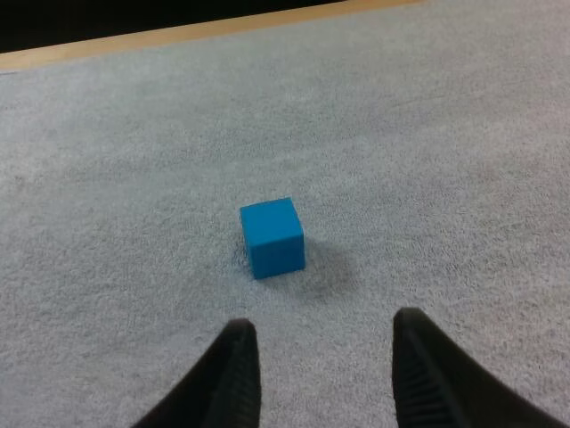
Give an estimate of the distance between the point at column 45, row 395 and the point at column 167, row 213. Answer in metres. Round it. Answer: The actual distance between the point at column 45, row 395 and the point at column 167, row 213 is close to 0.16 m.
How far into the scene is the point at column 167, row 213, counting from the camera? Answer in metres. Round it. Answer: The point at column 167, row 213 appears at a camera distance of 0.43 m.
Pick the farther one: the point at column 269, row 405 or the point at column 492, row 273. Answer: Measured from the camera, the farther of the point at column 269, row 405 and the point at column 492, row 273 is the point at column 492, row 273.
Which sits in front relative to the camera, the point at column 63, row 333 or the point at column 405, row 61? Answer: In the comparison between the point at column 63, row 333 and the point at column 405, row 61, the closer to the camera is the point at column 63, row 333.
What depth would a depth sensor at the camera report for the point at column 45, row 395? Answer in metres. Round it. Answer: The point at column 45, row 395 has a depth from the camera of 0.33 m.
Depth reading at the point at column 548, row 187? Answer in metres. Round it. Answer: Seen from the camera, the point at column 548, row 187 lies at a depth of 0.43 m.
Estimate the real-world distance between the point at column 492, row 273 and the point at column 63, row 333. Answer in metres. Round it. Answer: The point at column 492, row 273 and the point at column 63, row 333 are 0.29 m apart.
